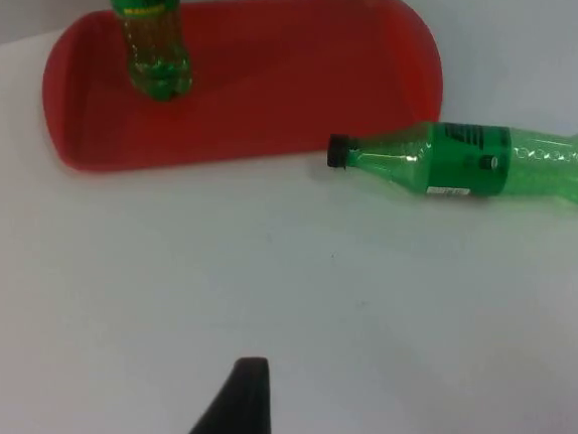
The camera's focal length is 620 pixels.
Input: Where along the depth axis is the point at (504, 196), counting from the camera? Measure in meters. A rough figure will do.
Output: Looks like 0.53 m.
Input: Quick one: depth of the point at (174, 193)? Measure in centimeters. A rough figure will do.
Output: It's 54 cm away.
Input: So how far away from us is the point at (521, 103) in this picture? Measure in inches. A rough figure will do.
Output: About 24 in from the camera.
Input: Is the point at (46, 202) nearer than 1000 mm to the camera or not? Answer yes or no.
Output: Yes.
